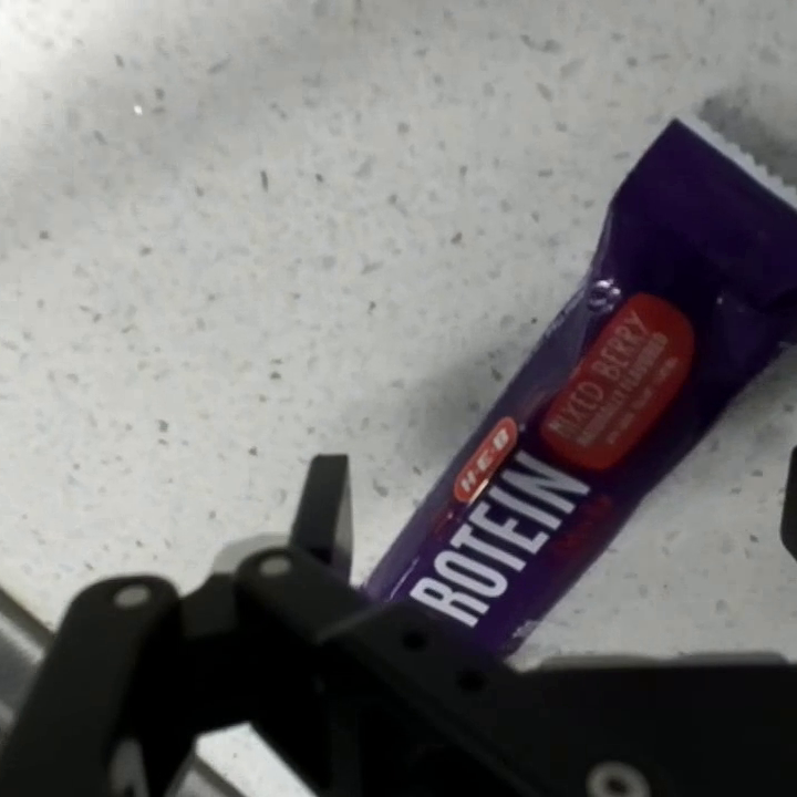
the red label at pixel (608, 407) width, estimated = 0.019 metres
